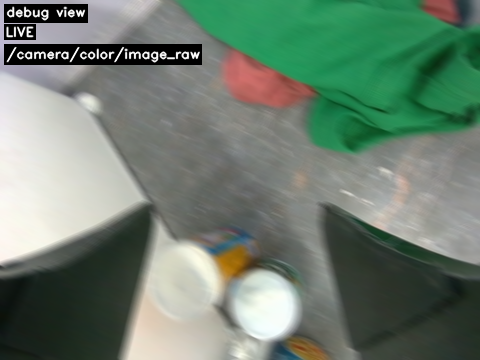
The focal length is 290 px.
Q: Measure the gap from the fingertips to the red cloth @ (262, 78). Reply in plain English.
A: Measured from the fingertips, the red cloth @ (262, 78) is 22.9 cm away.
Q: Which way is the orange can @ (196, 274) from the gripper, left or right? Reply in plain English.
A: From the hand's current position, the orange can @ (196, 274) is to the left.
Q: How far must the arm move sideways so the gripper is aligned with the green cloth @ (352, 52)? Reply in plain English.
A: Compared with the fingertips, the green cloth @ (352, 52) sits off to the side by 11.5 cm to the right.
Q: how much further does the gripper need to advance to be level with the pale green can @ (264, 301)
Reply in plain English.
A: The axial distance from the jaws to the pale green can @ (264, 301) is 0.8 cm.
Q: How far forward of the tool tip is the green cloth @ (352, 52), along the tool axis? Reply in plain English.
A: The forward offset of the green cloth @ (352, 52) from the gripper's fingertips along the gripper's axis is 20.0 cm.
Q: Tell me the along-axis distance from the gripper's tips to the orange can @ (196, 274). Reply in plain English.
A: The forward offset of the orange can @ (196, 274) from the gripper's fingertips along the gripper's axis is 0.9 cm.
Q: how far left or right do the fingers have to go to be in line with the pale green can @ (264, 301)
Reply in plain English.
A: To be in line with the pale green can @ (264, 301), the fingertips should slide 2.6 cm to the right.
